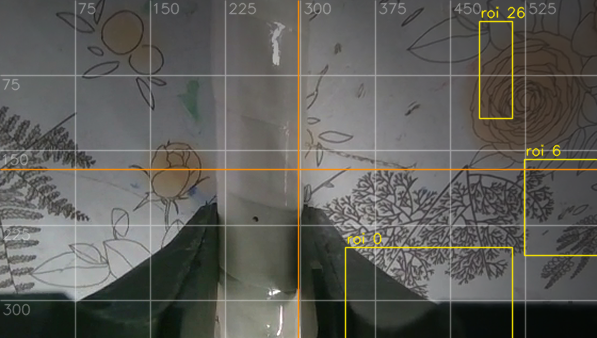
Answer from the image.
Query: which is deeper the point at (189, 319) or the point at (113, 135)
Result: point at (113, 135)
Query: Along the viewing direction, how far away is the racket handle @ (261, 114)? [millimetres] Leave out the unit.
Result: 123
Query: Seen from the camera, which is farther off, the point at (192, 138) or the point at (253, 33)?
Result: point at (192, 138)
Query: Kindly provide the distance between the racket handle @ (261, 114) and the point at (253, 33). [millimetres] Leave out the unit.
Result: 21
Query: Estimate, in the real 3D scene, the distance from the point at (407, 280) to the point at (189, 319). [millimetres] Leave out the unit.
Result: 114
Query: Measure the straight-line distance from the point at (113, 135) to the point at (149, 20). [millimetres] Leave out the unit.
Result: 36
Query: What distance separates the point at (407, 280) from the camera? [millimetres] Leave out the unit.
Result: 170
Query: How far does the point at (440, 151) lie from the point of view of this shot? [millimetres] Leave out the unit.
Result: 155
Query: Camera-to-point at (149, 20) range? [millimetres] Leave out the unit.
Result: 127
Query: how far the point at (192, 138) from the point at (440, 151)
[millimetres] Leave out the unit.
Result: 81
